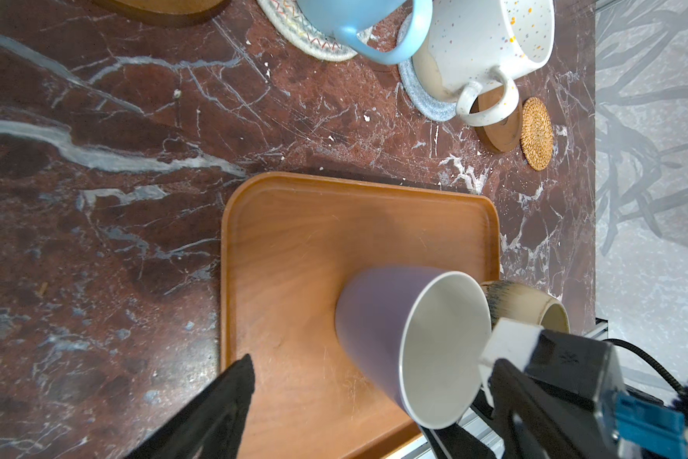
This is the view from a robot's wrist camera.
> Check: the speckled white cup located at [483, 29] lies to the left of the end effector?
No
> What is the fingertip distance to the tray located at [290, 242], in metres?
0.120m
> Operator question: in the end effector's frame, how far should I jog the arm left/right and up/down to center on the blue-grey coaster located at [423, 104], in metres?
0.057m to the right, 0.071m up
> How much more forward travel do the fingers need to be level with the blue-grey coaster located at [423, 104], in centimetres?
22.9cm
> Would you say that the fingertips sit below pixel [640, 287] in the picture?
Yes
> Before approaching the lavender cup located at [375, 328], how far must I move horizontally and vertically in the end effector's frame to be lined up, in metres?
0.004m to the right, 0.040m down
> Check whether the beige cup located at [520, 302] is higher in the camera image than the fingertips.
Yes
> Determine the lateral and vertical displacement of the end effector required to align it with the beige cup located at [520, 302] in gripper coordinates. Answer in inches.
5.5in to the right, 3.1in down
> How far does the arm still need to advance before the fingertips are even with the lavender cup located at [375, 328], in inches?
2.3in
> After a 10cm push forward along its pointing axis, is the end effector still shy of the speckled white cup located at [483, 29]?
Yes
